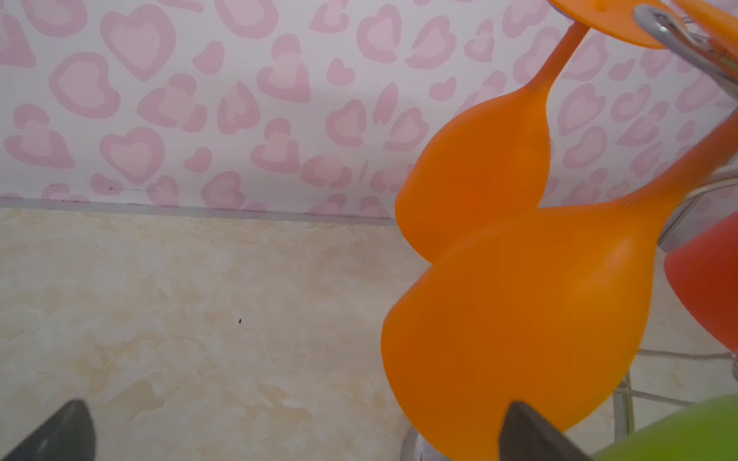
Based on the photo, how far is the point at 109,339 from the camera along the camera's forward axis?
35.8 centimetres

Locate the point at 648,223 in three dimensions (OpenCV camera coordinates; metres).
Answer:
(0.095, -0.004, 0.169)

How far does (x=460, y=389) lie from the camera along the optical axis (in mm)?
195

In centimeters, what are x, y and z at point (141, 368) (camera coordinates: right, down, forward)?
(-19.8, 11.2, 35.2)

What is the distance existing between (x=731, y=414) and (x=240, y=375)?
1.056 feet

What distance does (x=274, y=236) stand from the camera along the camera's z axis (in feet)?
1.74

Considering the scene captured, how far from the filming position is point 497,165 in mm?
265

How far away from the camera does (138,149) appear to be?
46.6 centimetres

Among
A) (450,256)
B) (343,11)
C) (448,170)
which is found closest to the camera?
(450,256)

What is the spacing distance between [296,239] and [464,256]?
1.203ft

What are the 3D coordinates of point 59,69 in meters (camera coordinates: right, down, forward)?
(-0.324, -0.157, 0.383)

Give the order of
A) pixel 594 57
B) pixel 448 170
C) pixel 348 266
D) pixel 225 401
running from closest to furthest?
pixel 448 170, pixel 225 401, pixel 348 266, pixel 594 57

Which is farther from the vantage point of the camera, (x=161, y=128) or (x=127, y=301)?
(x=161, y=128)

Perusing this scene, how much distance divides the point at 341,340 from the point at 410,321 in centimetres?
25.1

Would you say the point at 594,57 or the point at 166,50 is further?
the point at 594,57

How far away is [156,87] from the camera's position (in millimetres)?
431

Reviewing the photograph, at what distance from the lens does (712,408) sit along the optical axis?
0.18m

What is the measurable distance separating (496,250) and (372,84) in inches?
15.26

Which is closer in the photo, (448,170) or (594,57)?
(448,170)

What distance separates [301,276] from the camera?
1.629ft

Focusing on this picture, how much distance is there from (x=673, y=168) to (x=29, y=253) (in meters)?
0.50

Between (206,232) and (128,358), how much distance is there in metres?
0.17

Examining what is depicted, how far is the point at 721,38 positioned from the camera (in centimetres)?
12.9
